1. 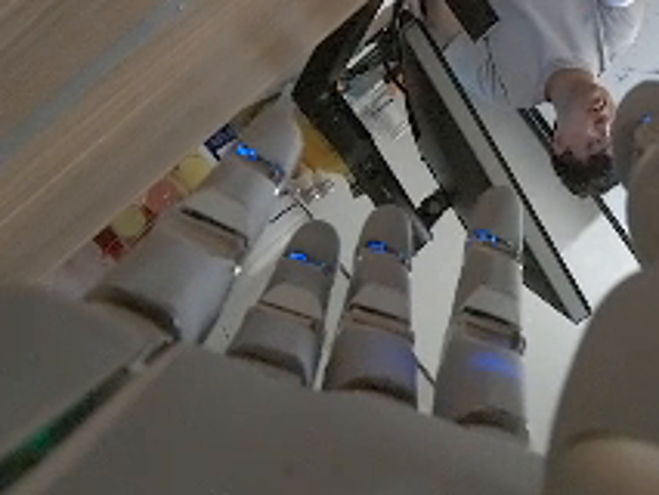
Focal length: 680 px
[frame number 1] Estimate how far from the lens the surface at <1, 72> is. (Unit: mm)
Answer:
338 millimeters
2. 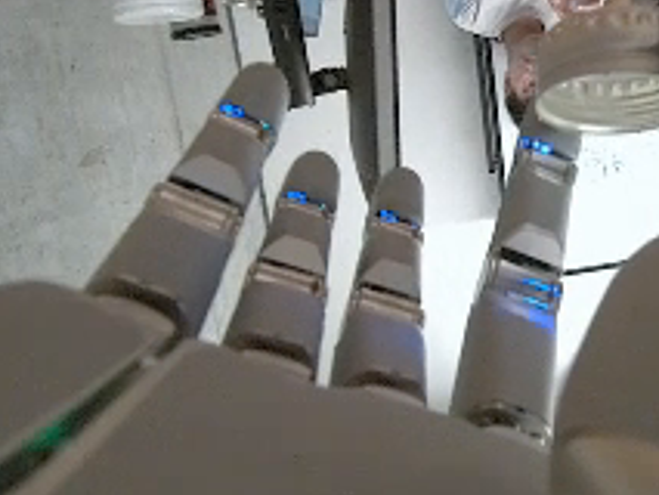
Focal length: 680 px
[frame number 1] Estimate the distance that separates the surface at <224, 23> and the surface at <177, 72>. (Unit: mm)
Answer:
44 millimeters
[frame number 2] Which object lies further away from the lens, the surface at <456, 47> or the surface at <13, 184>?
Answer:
the surface at <456, 47>
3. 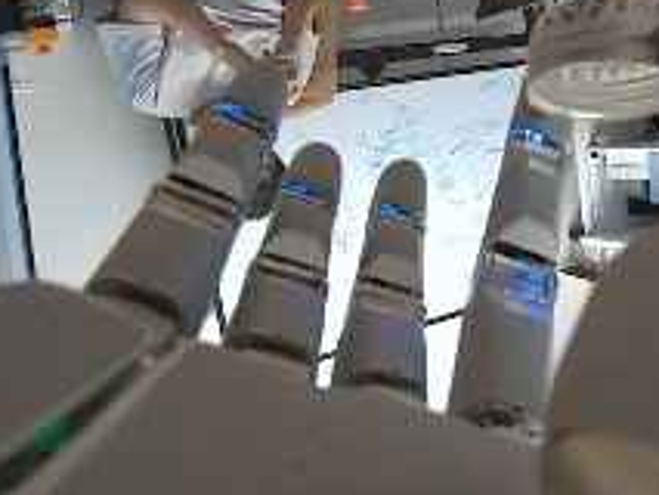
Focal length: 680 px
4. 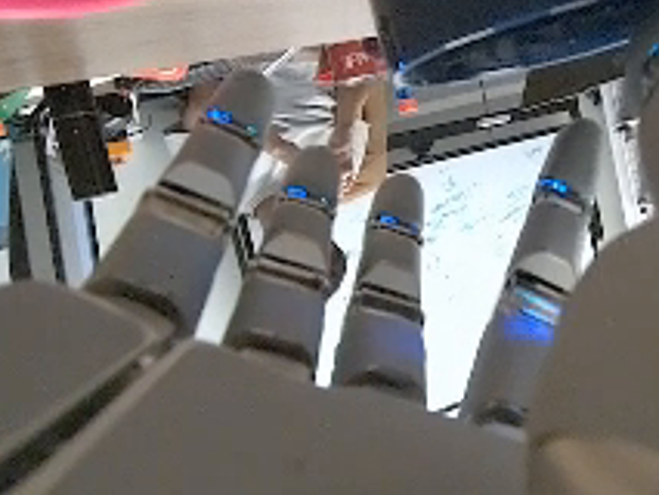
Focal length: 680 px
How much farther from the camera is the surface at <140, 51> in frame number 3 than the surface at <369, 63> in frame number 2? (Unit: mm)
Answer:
900 millimeters
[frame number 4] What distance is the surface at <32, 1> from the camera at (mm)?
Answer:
246 millimeters
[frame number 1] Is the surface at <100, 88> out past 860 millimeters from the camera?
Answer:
no
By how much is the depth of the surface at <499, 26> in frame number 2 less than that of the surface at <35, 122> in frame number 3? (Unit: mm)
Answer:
461 millimeters
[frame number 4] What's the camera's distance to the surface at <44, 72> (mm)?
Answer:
545 millimeters
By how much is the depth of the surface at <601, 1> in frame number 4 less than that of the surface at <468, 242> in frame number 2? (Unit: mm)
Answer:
2303 millimeters
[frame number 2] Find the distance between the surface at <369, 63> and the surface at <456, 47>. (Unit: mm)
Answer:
1481 millimeters
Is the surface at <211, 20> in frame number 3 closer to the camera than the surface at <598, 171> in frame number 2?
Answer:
yes
